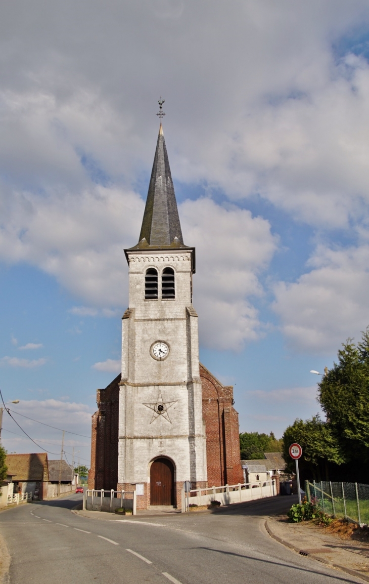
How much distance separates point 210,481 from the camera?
2831 cm

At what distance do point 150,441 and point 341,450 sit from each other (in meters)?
11.5

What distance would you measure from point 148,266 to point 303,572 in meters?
23.5

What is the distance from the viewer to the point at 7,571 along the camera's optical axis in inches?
378

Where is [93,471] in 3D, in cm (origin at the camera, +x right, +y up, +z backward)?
(-550, -1090, -2894)

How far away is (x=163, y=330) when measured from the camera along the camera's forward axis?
29.2 metres

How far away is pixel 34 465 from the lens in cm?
5612

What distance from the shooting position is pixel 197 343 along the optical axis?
93.6 feet

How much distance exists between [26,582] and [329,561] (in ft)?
19.3

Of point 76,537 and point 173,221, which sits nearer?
point 76,537

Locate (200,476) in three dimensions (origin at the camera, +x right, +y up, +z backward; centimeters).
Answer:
(86, -1002, -2588)

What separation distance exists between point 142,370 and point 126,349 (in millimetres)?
1543

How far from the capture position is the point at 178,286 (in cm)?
3028

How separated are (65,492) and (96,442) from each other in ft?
167

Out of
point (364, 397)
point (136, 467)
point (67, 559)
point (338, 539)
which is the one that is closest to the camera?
point (67, 559)

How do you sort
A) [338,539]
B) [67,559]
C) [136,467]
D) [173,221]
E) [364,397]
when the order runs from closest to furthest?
[67,559], [338,539], [364,397], [136,467], [173,221]

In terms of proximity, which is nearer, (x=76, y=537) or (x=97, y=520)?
(x=76, y=537)

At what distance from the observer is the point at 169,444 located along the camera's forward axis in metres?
26.8

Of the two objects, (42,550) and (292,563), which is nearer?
(292,563)

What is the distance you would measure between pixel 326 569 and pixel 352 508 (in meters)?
6.09

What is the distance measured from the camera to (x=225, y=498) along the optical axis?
26.7m

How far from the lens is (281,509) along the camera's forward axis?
23.2 metres

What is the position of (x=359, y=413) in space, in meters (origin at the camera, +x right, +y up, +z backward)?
(6.72, -4.68, -18.36)
